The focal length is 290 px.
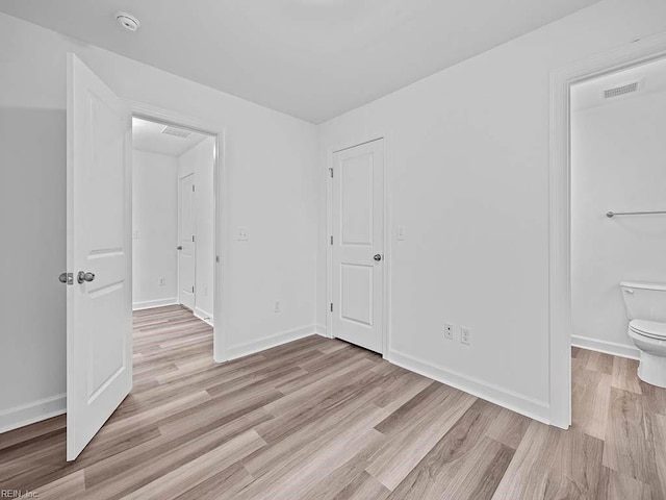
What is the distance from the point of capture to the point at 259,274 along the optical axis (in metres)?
2.94

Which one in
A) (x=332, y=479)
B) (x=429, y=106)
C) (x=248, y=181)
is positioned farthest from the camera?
(x=248, y=181)

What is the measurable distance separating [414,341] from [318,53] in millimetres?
2346

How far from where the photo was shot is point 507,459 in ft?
4.80

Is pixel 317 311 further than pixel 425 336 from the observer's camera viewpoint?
Yes

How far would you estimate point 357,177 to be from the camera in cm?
297

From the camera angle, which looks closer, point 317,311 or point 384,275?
point 384,275

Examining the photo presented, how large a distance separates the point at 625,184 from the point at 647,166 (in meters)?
0.20

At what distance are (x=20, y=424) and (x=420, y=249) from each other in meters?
2.86

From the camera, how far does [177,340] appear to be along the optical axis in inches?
126

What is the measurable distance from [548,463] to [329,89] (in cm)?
294

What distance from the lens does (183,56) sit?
6.93 feet

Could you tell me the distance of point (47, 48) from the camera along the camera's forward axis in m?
1.83

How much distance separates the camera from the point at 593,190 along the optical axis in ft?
9.52

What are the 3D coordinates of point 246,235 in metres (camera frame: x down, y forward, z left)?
(-0.14, 2.83, 0.84)

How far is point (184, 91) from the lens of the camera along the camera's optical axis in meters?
2.41

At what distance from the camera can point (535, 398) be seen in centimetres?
182

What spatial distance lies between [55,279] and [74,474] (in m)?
1.14

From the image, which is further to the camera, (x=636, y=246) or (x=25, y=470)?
(x=636, y=246)

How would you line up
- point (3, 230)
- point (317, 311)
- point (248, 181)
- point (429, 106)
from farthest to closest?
point (317, 311)
point (248, 181)
point (429, 106)
point (3, 230)

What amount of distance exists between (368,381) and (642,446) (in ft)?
5.03

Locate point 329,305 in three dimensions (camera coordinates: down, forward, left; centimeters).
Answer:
(63, 328, 4)

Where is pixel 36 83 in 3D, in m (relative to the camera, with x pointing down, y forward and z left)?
(-1.03, 1.80, 1.83)
